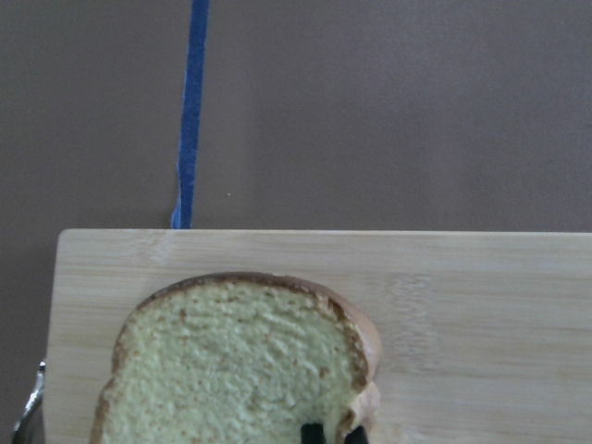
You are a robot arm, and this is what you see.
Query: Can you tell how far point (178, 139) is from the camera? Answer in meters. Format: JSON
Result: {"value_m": 0.217}
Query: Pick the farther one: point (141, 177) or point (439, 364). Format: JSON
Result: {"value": "point (141, 177)"}
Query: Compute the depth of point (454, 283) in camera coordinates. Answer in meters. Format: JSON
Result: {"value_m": 0.169}
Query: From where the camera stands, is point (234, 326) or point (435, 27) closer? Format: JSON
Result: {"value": "point (234, 326)"}
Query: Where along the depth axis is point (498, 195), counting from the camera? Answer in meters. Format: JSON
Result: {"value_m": 0.186}
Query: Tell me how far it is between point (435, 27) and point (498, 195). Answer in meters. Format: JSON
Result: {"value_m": 0.085}
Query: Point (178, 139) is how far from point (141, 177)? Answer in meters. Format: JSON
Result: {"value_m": 0.027}
